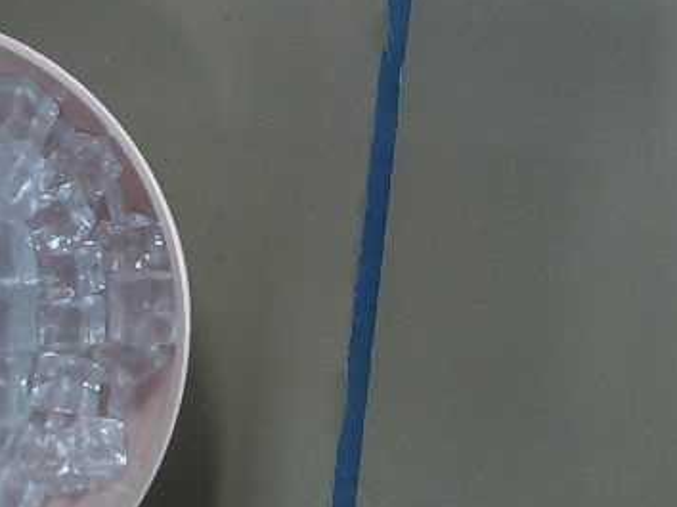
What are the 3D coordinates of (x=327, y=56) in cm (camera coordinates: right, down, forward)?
(-0.5, -8.3, 36.6)

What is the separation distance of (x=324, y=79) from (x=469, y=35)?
6.4 centimetres

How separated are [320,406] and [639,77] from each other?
191 mm

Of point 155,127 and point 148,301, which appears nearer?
point 148,301

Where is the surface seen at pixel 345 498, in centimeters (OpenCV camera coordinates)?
(0.3, 10.0, 37.5)

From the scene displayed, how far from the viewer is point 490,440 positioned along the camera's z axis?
0.37m

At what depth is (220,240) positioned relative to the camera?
1.219 ft

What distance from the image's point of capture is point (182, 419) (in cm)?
37.6

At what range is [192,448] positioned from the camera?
37.6 cm

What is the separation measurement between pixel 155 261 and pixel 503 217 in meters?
0.14

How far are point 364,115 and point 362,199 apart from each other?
0.116 feet

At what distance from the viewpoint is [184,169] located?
0.37 metres

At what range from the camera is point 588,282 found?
36.5 centimetres

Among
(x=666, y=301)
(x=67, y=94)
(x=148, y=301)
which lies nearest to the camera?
(x=67, y=94)

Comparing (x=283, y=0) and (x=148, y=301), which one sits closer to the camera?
(x=148, y=301)

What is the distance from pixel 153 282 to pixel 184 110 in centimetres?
8.6

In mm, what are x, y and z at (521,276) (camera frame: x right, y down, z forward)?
(76, 9, 367)

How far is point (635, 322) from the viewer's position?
36.5 cm

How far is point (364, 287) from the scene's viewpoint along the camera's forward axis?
370 mm

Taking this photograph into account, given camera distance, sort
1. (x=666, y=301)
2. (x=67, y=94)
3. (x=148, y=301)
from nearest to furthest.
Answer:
(x=67, y=94) → (x=148, y=301) → (x=666, y=301)

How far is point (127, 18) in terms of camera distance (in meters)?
0.37

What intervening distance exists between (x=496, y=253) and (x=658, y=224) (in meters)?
0.07

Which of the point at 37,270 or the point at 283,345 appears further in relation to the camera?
the point at 283,345
